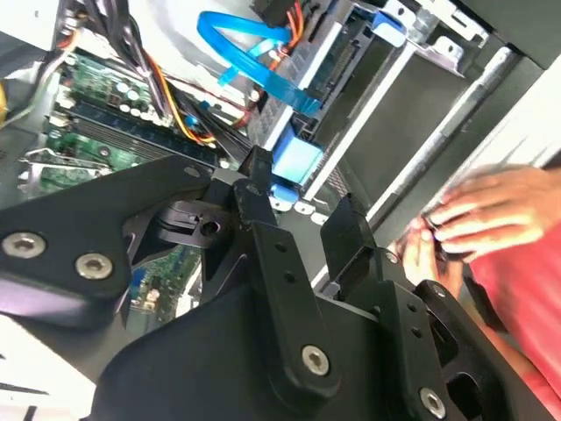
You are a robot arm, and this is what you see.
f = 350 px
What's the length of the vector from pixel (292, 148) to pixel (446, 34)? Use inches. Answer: Taking depth into account, pixel (292, 148) and pixel (446, 34) are 3.9 in apart.
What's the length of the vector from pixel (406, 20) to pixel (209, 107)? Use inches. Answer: Taking depth into account, pixel (406, 20) and pixel (209, 107) are 6.5 in apart.
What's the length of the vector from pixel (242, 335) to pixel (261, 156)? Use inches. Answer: Taking depth into account, pixel (242, 335) and pixel (261, 156) are 3.4 in apart.
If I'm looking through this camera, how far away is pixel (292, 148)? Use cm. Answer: The camera sees pixel (292, 148) at a depth of 20.4 cm.
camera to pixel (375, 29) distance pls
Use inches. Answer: Pixel (375, 29) is at a depth of 6.5 in.
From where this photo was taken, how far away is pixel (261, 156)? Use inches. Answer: The z-distance from the camera to pixel (261, 156) is 5.6 in.
